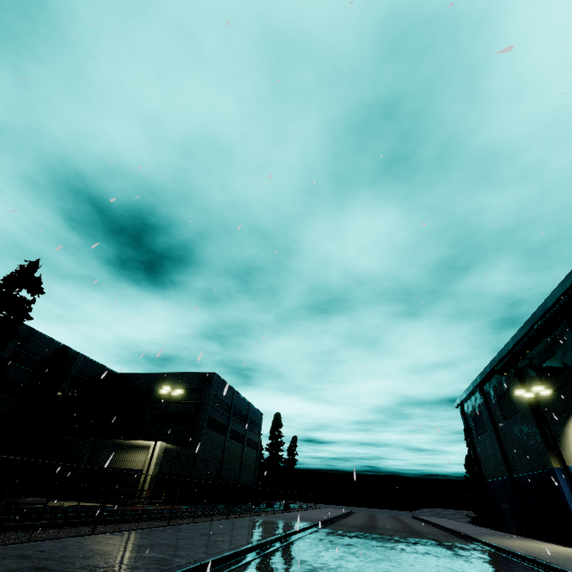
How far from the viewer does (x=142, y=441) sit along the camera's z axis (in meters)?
29.3

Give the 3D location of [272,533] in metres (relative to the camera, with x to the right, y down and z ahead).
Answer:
(-0.72, 12.76, 14.77)

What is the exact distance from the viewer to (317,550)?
12.6 metres

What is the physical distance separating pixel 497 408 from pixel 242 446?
38.1 metres

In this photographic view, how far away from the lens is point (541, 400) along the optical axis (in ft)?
86.4

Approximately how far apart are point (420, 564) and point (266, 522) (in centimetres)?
1231

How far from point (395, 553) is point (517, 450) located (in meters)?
27.0

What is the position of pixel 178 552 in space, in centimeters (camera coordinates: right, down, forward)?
(-327, 809, 867)

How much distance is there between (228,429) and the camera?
143ft

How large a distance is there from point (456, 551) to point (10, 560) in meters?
19.7

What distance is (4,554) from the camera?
276 inches

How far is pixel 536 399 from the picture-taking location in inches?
896

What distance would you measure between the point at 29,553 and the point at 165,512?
14855 millimetres

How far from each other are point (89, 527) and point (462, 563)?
15.8m

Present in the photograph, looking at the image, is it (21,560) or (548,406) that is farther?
(548,406)

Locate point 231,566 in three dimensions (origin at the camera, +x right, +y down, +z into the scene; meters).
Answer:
(-1.61, 8.37, 8.54)

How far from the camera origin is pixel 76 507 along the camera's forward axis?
17969 mm

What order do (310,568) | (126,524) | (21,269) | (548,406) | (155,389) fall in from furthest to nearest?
(155,389) → (548,406) → (21,269) → (126,524) → (310,568)

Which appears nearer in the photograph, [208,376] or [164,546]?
[164,546]

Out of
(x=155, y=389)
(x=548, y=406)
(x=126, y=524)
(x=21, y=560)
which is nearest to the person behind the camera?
(x=21, y=560)

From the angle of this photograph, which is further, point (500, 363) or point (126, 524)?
point (500, 363)

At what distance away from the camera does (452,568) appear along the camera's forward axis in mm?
11070

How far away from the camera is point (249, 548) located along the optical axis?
10.5m
